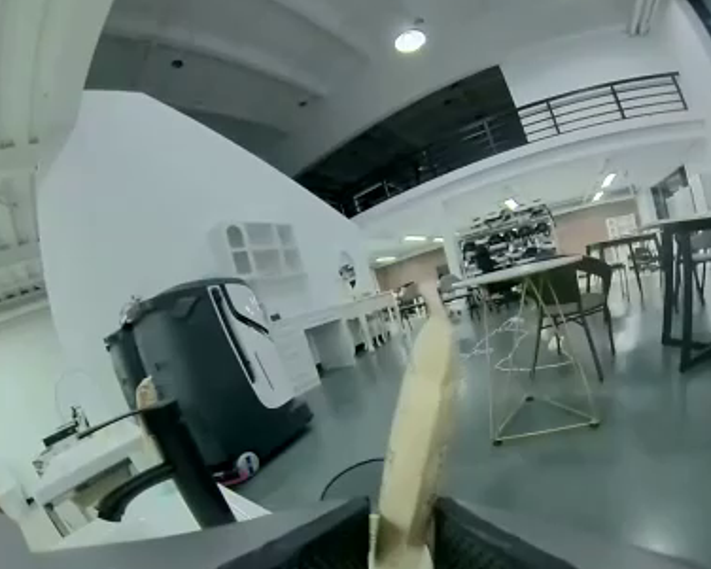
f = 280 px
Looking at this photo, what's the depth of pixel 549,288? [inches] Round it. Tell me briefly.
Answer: The camera sees pixel 549,288 at a depth of 51in.
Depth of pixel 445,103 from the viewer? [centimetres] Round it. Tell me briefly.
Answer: The z-distance from the camera to pixel 445,103 is 639cm.
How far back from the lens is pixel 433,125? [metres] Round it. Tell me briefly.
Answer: From the lens, pixel 433,125 is about 7.04m away.
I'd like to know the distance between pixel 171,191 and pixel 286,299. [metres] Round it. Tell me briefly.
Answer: The Euclidean distance from pixel 171,191 to pixel 286,299 measures 1.67m.
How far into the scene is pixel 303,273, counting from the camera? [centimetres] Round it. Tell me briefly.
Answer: Pixel 303,273 sits 364cm from the camera.
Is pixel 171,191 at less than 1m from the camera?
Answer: no
